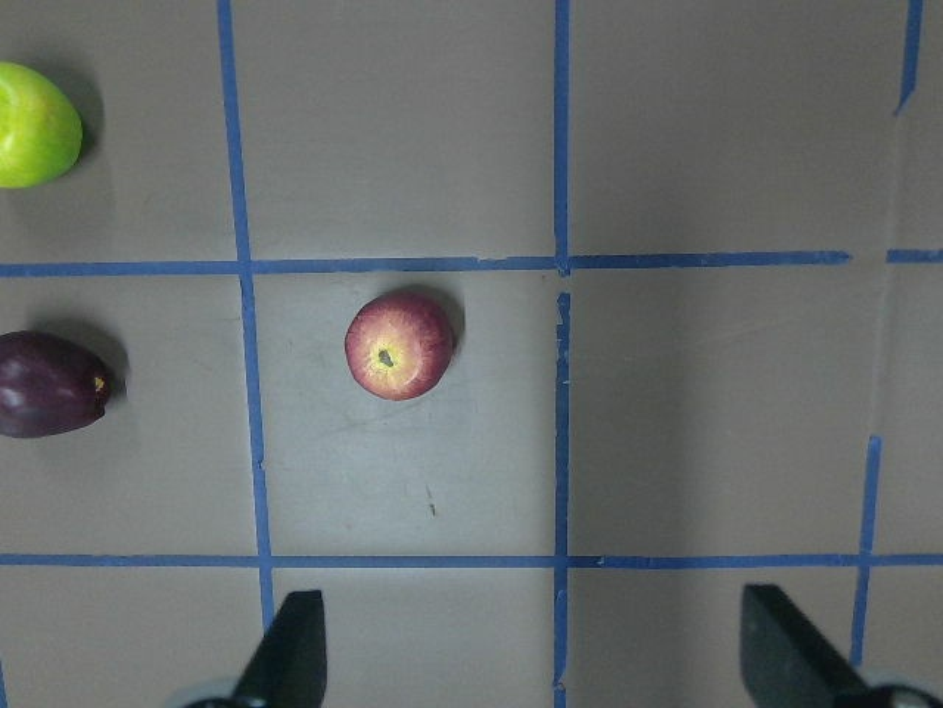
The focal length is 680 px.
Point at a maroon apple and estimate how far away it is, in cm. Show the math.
Position in the image: (400, 347)
Opposite edges: (351, 369), (447, 321)
Span in the image = sqrt((447 - 351)^2 + (369 - 321)^2) = 107 px
Physical span: about 7.4 cm
Depth = focal length * physical span / span in the image = 680 * 7.4 / 107 = 47.0 cm
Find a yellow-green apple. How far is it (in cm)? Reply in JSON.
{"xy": [33, 126], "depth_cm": 44.6}
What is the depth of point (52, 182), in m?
0.511
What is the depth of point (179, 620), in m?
0.571
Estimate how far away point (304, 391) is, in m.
0.534
